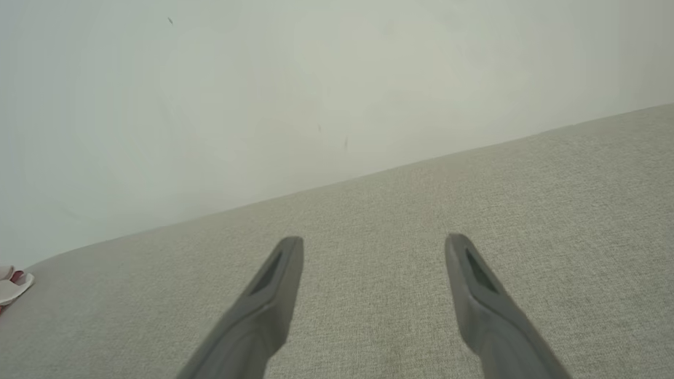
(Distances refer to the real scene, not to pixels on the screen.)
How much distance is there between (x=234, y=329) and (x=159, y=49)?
640mm

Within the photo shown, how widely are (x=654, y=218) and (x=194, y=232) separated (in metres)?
0.462

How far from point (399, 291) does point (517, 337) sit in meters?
0.173

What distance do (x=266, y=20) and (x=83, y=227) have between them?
1.879 feet

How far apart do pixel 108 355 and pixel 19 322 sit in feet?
0.637

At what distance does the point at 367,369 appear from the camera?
0.625 ft

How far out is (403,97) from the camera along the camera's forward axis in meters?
0.576

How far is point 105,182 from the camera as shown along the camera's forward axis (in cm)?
73.3

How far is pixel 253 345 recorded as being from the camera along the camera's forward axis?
76mm

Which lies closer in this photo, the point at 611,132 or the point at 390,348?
the point at 390,348

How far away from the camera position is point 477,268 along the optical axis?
3.50 inches

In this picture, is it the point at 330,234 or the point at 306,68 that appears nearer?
the point at 330,234

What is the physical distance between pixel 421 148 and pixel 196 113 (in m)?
0.378

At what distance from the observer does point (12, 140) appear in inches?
28.78

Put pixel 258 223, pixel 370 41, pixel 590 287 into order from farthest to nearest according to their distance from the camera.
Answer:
pixel 370 41, pixel 258 223, pixel 590 287

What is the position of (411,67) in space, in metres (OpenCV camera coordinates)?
(0.115, -0.184, 0.557)

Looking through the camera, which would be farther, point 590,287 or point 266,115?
point 266,115

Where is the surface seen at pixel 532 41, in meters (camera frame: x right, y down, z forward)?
(0.283, -0.217, 0.510)

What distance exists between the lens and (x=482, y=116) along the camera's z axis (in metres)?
0.564

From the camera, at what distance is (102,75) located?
0.649 m

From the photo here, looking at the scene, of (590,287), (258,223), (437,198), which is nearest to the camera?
(590,287)

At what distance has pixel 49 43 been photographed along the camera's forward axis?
643 millimetres

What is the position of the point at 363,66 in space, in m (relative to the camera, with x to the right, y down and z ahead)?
(0.043, -0.185, 0.569)
